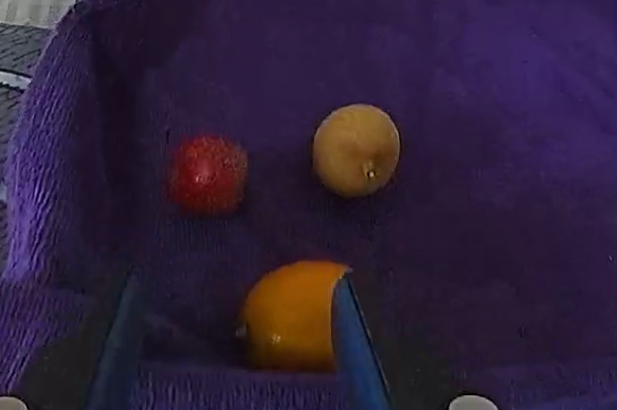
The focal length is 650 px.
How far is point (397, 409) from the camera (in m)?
0.08
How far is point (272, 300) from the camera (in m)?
0.15
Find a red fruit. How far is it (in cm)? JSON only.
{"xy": [207, 166], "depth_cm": 17.3}
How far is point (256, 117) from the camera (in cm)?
20.8
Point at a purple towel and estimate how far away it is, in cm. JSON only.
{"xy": [561, 90], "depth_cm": 25.6}
